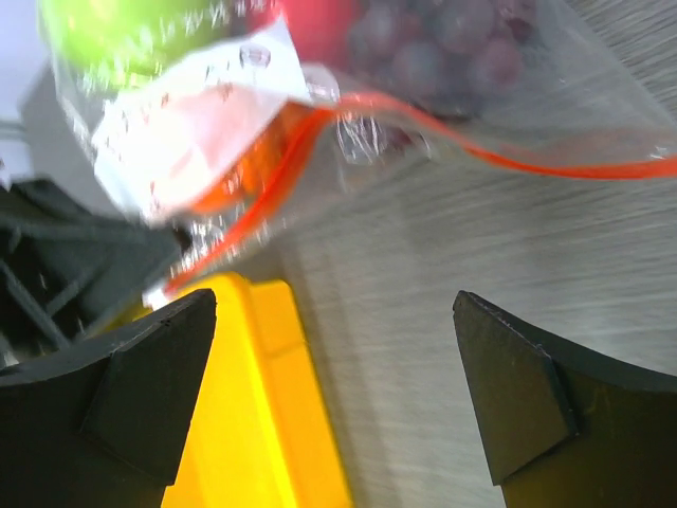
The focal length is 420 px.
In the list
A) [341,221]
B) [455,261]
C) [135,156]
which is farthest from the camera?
[341,221]

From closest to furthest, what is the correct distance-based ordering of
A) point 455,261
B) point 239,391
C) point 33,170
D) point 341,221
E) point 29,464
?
point 29,464 → point 455,261 → point 341,221 → point 239,391 → point 33,170

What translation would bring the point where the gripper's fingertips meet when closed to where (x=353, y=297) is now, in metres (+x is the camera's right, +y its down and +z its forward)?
(0.012, 0.013, 0.139)

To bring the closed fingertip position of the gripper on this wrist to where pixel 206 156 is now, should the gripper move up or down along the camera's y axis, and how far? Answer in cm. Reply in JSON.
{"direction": "up", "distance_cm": 5.8}

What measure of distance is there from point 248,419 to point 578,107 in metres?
0.35

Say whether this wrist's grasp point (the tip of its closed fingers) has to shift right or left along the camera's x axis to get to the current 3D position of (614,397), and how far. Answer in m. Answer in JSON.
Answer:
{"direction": "right", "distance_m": 0.045}

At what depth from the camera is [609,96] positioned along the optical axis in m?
0.18

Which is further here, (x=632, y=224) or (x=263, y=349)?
(x=263, y=349)

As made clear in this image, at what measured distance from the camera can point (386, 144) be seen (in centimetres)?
25.7

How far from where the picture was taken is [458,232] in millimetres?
236

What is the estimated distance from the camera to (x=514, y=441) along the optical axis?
0.325 ft

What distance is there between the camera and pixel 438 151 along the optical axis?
0.24 meters

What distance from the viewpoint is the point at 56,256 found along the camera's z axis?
0.689ft

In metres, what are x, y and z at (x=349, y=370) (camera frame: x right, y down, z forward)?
(0.007, 0.085, 0.299)

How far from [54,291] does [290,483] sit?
0.596 ft

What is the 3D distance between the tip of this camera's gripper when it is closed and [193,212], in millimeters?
84

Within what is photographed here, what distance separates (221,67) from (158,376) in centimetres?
12.1

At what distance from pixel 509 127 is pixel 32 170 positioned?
74.7 cm

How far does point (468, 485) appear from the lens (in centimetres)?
25.2

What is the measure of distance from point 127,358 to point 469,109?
0.20 meters

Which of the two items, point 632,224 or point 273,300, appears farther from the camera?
point 273,300

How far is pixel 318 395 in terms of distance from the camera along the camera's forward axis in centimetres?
31.5

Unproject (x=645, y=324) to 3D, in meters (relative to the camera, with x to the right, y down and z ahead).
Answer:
(0.139, 0.032, 0.186)

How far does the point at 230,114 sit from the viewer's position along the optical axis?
166 mm

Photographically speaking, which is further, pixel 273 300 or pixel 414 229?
pixel 273 300

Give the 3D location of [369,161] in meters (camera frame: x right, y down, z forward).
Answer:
(0.019, -0.059, 0.266)

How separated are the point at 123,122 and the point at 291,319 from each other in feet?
0.60
